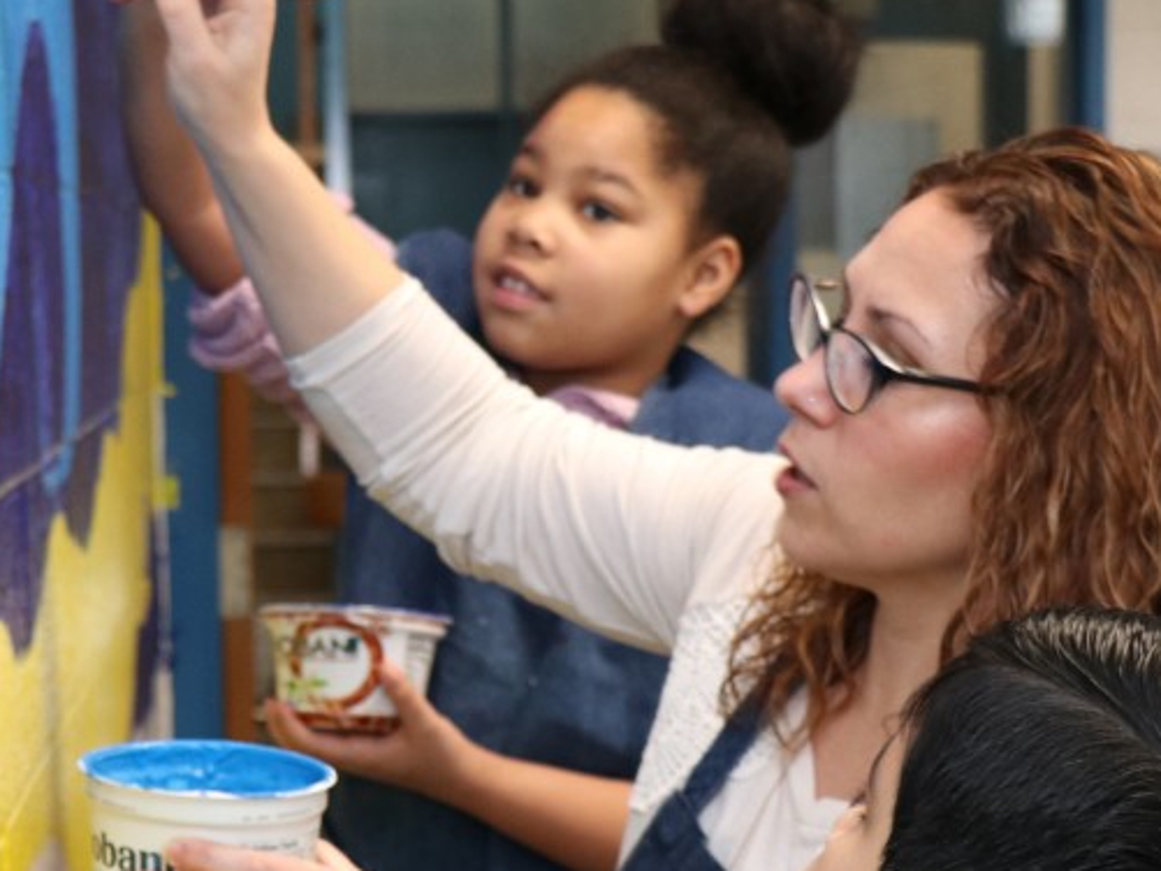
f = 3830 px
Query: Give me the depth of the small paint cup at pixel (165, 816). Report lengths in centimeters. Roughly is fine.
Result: about 166 centimeters
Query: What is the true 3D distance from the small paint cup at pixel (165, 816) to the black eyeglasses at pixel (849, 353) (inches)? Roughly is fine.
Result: about 17 inches
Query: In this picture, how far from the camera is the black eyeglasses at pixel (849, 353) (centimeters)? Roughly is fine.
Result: about 187 centimeters
